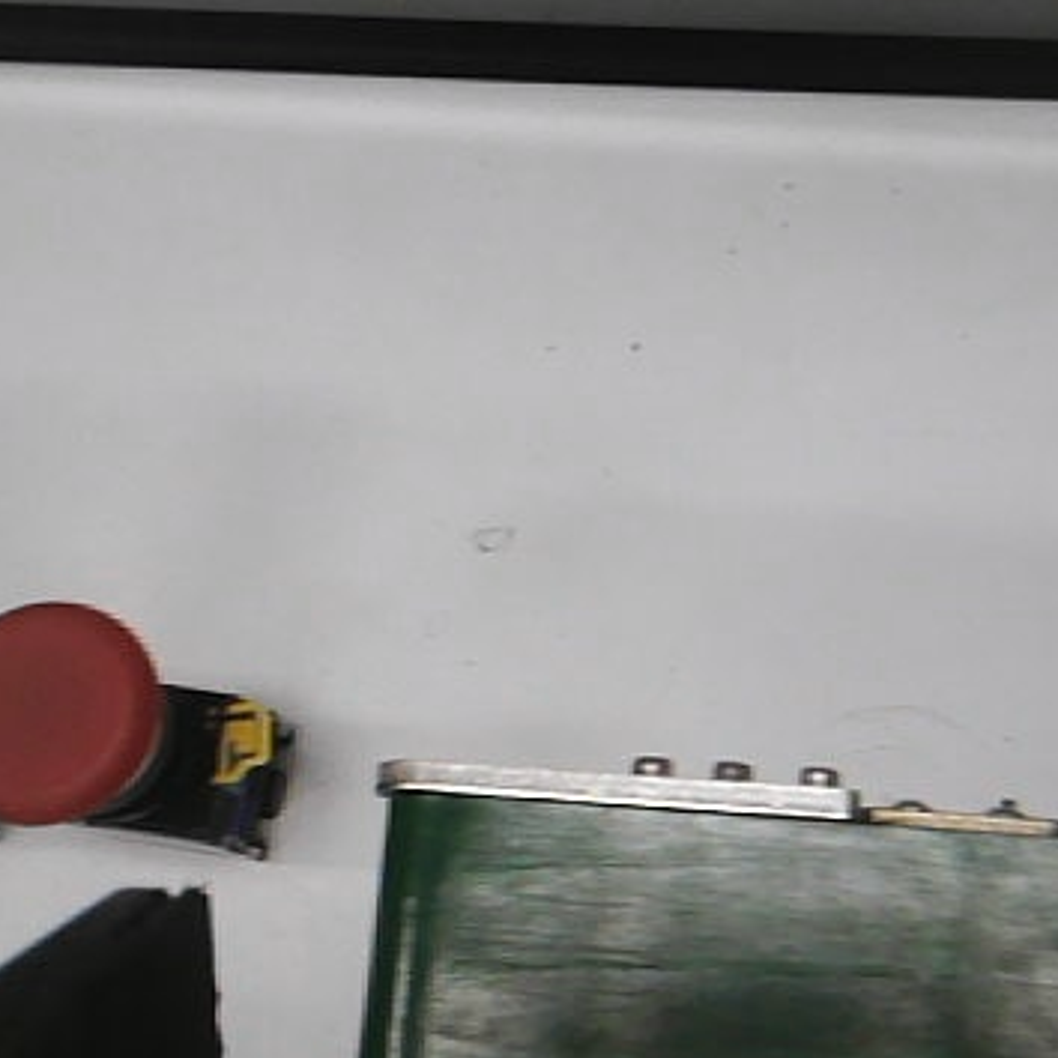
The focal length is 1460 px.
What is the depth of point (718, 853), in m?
0.236
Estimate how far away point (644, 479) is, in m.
0.329
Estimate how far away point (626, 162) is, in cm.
35.2
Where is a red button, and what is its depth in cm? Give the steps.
Location: (46, 718)
Edges: (47, 605), (47, 823)
Size in the image = 823 − 605 = 218 px
True size ≈ 3.6 cm
Distance = focal length × true size / size in the image = 1460 × 3.6 / 218 = 24.1 cm
